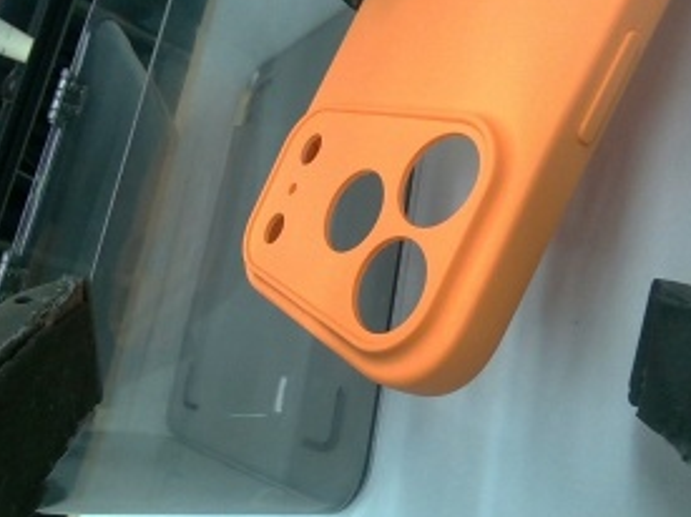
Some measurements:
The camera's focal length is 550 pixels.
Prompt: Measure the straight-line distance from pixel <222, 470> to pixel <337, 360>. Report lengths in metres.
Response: 0.080 metres

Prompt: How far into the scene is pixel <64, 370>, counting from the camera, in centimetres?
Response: 7.7 centimetres

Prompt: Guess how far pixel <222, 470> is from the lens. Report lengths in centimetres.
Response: 23.3 centimetres

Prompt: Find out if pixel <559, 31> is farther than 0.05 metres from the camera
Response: Yes

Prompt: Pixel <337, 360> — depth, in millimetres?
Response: 203 millimetres

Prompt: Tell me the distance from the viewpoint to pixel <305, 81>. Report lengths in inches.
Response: 11.2 inches

